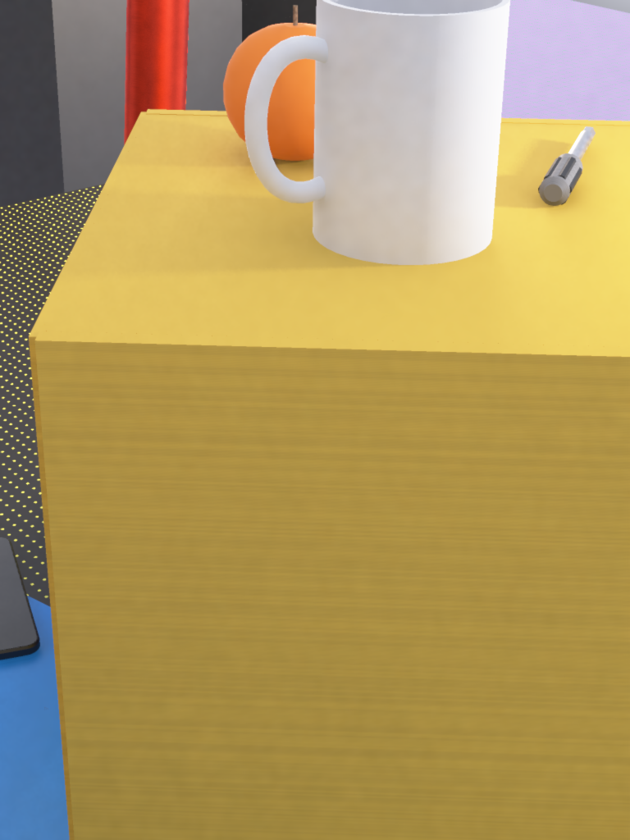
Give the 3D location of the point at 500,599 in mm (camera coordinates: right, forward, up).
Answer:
(80, 626, -77)

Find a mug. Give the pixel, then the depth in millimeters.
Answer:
(395, 126), 628 millimeters

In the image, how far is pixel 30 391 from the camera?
1403 mm

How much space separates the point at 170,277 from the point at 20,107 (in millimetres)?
1701

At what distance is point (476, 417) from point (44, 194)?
1.78 metres

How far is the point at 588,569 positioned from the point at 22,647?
20.82 inches

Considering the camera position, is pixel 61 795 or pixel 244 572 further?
pixel 61 795

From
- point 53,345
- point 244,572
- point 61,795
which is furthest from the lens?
point 61,795

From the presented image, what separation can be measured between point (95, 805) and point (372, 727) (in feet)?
0.46

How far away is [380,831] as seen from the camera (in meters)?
0.69

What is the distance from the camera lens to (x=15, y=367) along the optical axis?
4.757ft

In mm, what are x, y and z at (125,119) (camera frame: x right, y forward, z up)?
(-157, 1202, 249)

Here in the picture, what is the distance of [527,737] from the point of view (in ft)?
2.17

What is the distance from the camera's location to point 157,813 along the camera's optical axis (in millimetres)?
688

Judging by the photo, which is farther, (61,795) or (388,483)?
(61,795)

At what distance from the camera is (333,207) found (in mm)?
662

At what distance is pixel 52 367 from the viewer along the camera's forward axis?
58.1cm

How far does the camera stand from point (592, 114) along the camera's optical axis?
15.111 ft
